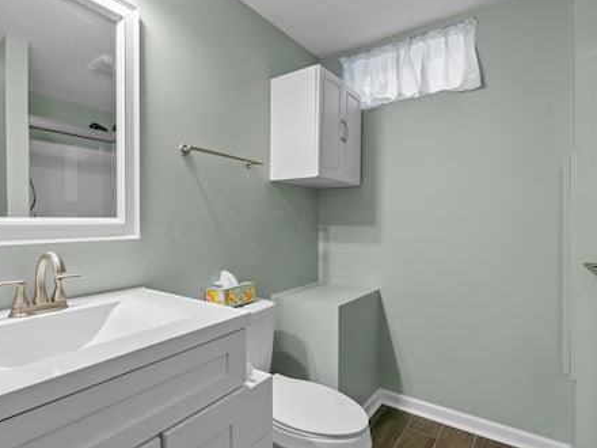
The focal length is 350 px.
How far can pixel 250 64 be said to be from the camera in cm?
190

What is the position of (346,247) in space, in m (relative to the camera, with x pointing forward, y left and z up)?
(2.45, -0.30, -0.16)

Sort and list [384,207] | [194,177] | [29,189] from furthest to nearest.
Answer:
[384,207] → [194,177] → [29,189]

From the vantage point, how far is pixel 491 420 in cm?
206

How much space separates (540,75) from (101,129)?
6.86 ft

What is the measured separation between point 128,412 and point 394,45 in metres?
2.35

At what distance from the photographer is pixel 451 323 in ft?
7.11

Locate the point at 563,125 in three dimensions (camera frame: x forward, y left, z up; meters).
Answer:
(1.92, -1.26, 0.47)

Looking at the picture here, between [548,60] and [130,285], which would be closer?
[130,285]

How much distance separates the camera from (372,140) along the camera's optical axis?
7.80 ft

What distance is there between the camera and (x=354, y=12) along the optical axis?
202cm

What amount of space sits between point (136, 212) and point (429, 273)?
1.70 m

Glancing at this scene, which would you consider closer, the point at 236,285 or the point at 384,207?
the point at 236,285

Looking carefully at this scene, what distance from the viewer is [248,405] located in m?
0.92

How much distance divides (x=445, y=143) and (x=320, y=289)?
44.4 inches

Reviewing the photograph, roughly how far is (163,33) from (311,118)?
846 millimetres

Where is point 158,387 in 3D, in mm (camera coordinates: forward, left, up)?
(700, 295, -341)

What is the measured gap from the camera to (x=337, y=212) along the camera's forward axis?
8.17 ft

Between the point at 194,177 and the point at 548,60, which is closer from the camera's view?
the point at 194,177

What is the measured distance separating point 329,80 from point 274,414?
1.68m

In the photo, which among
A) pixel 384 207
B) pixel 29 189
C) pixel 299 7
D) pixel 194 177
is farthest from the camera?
pixel 384 207

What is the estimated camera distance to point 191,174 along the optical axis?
5.06 ft

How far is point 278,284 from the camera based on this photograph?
2101mm
